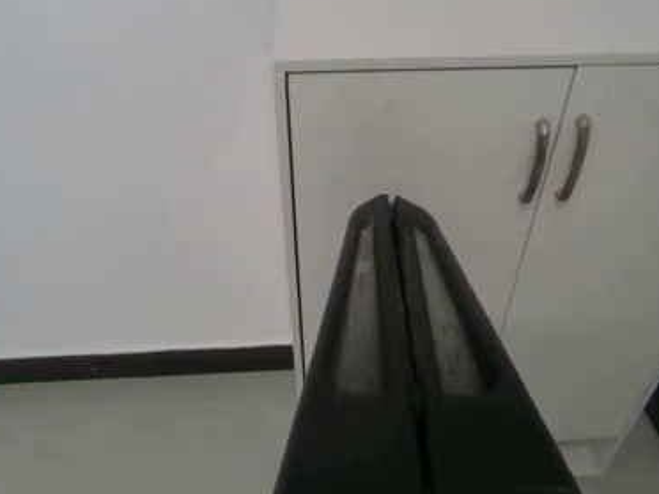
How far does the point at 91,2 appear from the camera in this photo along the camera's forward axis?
0.762 m

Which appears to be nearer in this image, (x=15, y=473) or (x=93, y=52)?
(x=93, y=52)

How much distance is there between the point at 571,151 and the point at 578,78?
0.268ft

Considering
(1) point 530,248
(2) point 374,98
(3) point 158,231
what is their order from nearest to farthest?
1. (2) point 374,98
2. (1) point 530,248
3. (3) point 158,231

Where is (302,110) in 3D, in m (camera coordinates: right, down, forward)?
(-0.024, -0.123, 0.524)

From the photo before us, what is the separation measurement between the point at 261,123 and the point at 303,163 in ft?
1.158

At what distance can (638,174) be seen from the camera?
622 mm

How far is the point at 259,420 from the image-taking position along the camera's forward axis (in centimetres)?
118.8

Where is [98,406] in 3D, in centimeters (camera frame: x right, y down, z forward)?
(-47.5, 32.8, 120.8)

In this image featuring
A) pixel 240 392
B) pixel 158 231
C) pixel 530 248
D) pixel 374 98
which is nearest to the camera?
pixel 374 98

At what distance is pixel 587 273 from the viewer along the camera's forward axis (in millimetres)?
722

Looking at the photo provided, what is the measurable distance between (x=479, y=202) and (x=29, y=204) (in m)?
0.734

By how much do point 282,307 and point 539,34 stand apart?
0.751m

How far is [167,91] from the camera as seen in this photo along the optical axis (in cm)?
84.8

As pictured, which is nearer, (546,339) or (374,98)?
(374,98)

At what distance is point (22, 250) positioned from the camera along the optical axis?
1.022m

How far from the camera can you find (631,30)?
1.858ft

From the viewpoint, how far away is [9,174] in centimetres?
92.2

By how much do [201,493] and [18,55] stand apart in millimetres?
803

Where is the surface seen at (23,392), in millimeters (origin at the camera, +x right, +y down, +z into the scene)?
(-639, 304, 1229)

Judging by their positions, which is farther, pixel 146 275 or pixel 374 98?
pixel 146 275

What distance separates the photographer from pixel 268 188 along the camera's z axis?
937 mm

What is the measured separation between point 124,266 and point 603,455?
95.2 cm
